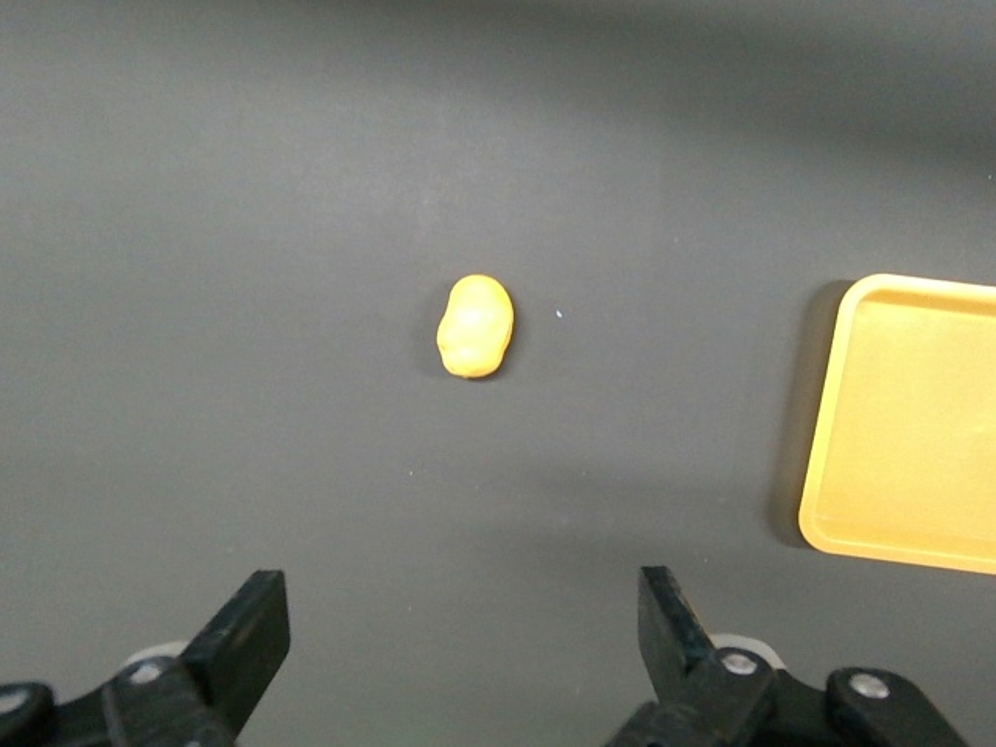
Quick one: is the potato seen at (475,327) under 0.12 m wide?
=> Yes.
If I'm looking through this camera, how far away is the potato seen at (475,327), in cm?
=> 53.3
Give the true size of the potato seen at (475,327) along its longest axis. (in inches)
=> 3.7
